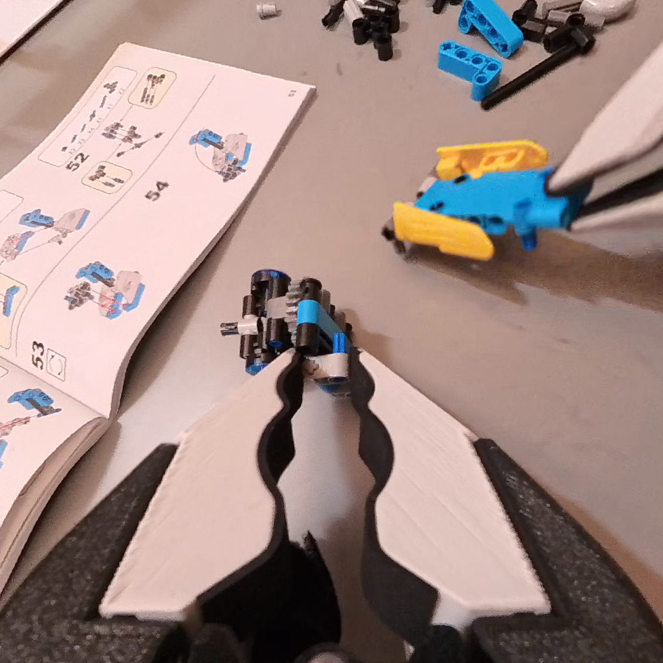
Query: What's the distance from my viewpoint to pixel (493,199)? Tell me briefly.
Result: I'd say 5.7 inches.
Query: What's the distance from my viewpoint to pixel (487,158)? Tell me briefly.
Result: I'd say 6.2 inches.
Query: What's the distance from my viewpoint to pixel (190,470)? Tell me briefly.
Result: I'd say 3.3 inches.
Query: What's the distance from my viewpoint to pixel (147,379)? Tell me briefly.
Result: I'd say 7.3 inches.
Query: What's the distance from my viewpoint to pixel (528,314)? Tell me briefly.
Result: I'd say 6.6 inches.
Query: What's the distance from my viewpoint to pixel (624,322)? Tell me briefly.
Result: I'd say 6.3 inches.
